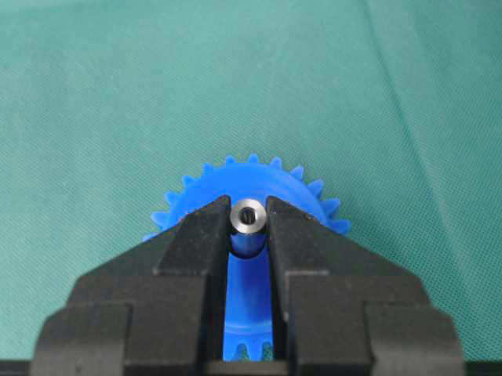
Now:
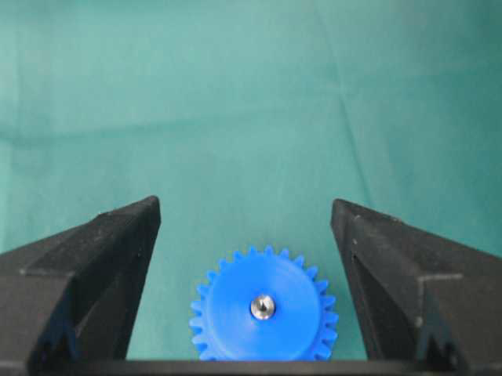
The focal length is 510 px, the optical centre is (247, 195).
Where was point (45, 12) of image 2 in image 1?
out of view
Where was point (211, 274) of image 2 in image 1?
[173, 194]
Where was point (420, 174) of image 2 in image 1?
[462, 55]
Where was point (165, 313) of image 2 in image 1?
[117, 250]
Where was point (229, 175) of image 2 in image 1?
[202, 65]
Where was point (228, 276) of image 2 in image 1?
[196, 195]
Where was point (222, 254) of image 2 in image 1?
[193, 169]
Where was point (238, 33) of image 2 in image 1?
out of view
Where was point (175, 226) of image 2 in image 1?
[130, 134]
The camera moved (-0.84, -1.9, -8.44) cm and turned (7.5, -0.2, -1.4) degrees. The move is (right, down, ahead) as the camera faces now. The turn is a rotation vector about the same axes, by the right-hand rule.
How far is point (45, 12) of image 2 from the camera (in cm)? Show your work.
In image 1: out of view, so can't triangulate
Estimated depth: about 42.6 cm
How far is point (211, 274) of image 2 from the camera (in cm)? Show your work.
In image 1: (173, 194)
Lens distortion: small
Without the rotation = (173, 194) rotated by (-7.5, 0.2, 1.4) degrees = (173, 259)
Parallax in x = 173 - 211 = -38 px
Pixels from centre = 173 - 247 = -74 px
Depth = (focal length * move right - pixels from centre * move ahead) / parallax = (510 * (-0.84) - (-74) * (-8.44)) / (-38) = (-428.4 - 624.56) / (-38) = -1052.96 / (-38) = 27.7 cm
